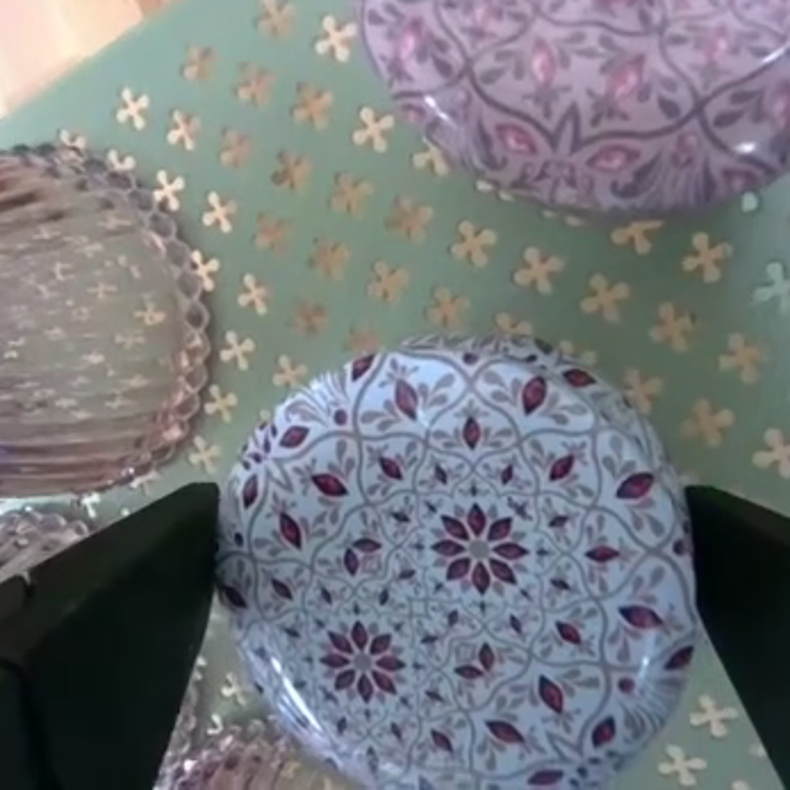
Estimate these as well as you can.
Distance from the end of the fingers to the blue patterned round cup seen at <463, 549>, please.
2.7 cm
